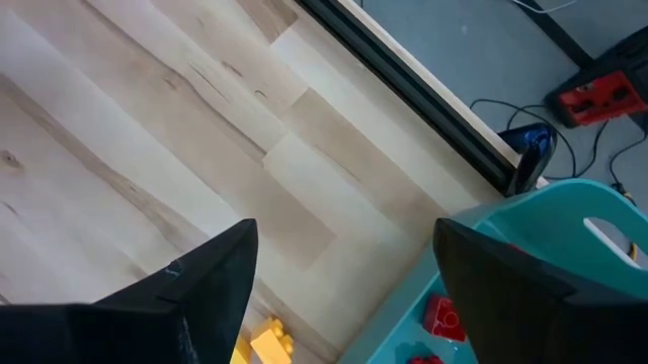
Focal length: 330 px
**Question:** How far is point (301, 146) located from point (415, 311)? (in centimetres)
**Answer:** 18.6 cm.

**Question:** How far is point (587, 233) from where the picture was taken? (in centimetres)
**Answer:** 25.0 cm.

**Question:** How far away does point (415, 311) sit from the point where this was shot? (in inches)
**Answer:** 11.9 in.

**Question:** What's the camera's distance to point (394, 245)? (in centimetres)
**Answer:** 30.9 cm.

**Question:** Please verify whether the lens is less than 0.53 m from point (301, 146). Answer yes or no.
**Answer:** Yes.

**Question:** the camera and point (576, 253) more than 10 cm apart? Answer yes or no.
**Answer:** Yes.

